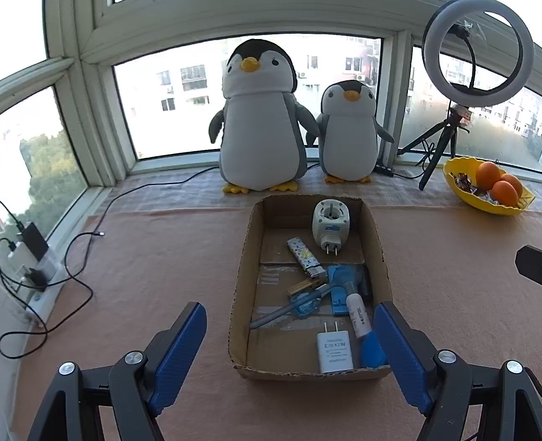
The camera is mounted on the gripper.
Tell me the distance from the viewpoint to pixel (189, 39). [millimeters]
424
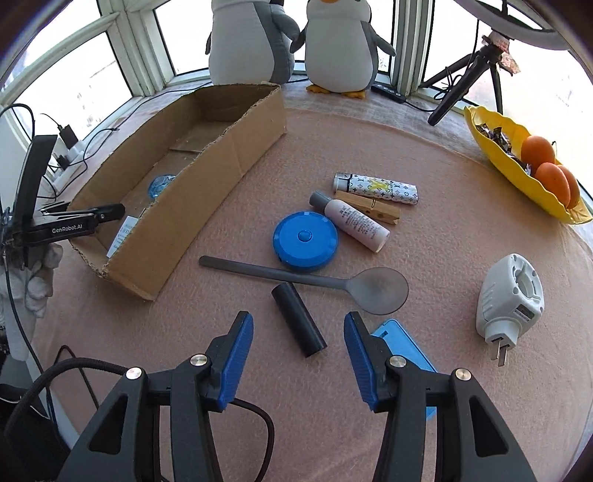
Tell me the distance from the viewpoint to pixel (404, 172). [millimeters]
212
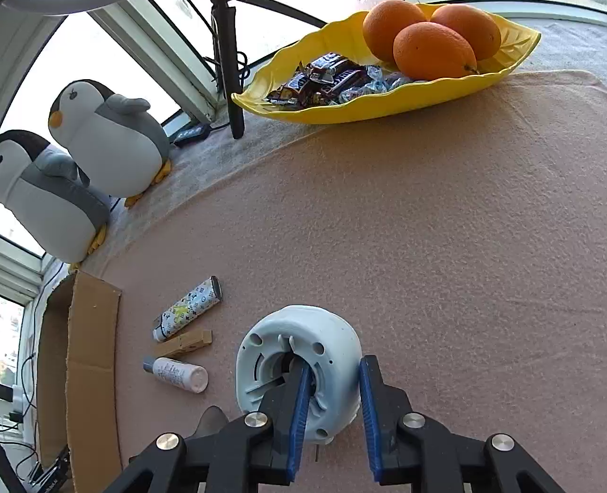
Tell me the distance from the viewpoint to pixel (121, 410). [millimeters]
223
